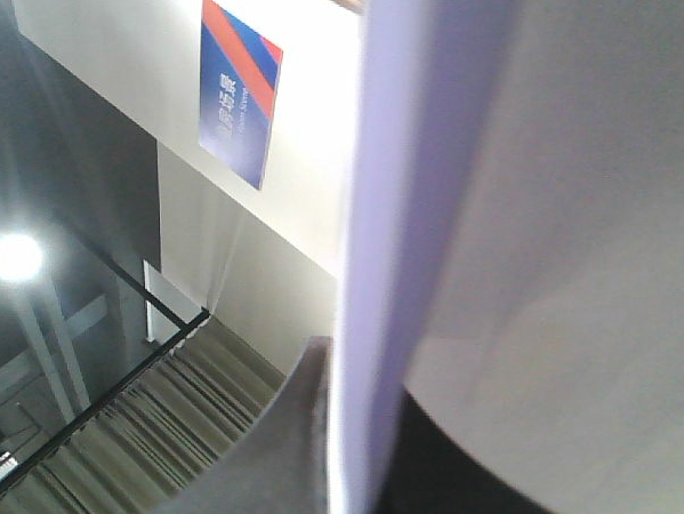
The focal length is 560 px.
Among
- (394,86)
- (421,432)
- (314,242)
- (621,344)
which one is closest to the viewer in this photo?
(421,432)

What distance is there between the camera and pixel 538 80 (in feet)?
0.585

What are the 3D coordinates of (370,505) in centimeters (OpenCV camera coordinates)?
(0.4, 3.4, 7.9)

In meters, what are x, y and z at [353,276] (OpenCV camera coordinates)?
(0.003, 0.004, 0.127)

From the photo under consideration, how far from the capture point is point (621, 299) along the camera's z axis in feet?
0.646

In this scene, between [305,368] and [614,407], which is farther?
[614,407]

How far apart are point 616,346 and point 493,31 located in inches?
4.77

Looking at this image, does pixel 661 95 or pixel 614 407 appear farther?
pixel 614 407

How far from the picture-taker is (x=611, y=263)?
0.190m

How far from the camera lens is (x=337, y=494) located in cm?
11.1

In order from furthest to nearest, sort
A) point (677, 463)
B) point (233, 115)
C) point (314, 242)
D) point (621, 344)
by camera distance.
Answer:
point (314, 242) > point (233, 115) > point (677, 463) > point (621, 344)

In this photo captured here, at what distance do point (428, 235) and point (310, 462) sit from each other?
12.7cm

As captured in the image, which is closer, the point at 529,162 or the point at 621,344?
the point at 529,162

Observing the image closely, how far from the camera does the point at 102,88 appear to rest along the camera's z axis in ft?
6.908

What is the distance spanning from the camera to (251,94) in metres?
1.653

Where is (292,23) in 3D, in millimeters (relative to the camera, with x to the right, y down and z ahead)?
(-125, -595, 1418)

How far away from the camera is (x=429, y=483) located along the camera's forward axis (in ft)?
0.226

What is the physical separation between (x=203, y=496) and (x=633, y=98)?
0.554 ft

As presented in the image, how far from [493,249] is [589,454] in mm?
100

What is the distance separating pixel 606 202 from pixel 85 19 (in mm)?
2147

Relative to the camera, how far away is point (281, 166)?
5.782 ft

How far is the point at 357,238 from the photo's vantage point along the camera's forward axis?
17.0cm

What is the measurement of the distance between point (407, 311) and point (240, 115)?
5.407ft
